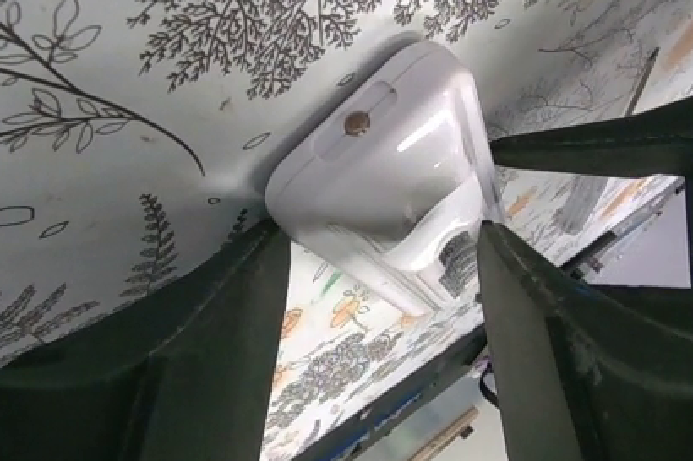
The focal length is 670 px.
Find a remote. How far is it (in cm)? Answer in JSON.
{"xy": [384, 166], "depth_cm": 13.3}
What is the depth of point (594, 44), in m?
0.218
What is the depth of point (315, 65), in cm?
11.9
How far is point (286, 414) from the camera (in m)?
0.265
